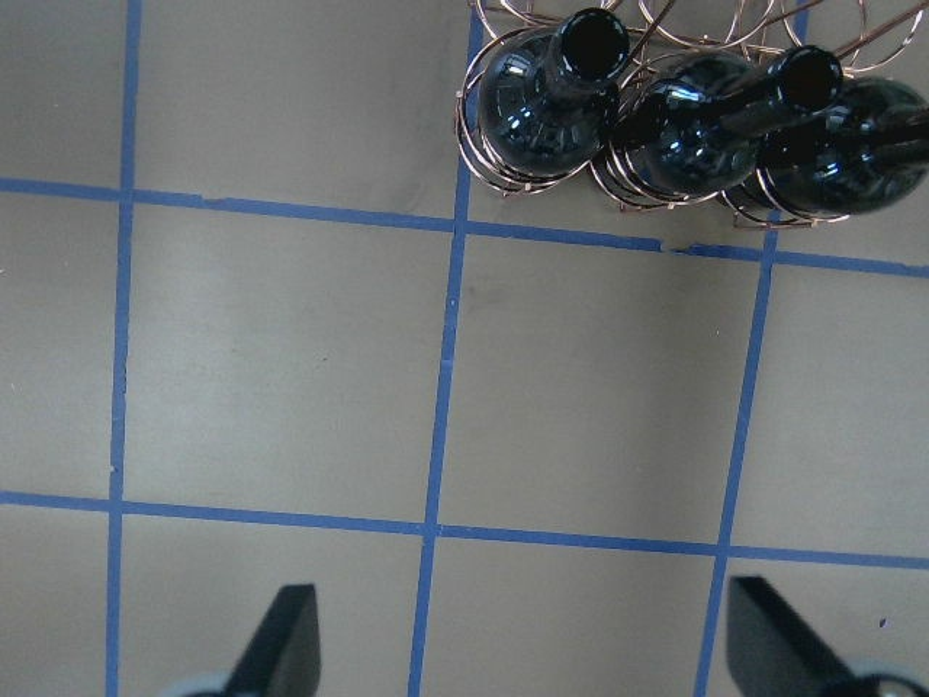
<question>How close are the fingertips to the racked bottle at (527, 109), distance-wise?
(A) 23.2 cm
(B) 13.0 cm</question>
<answer>A</answer>
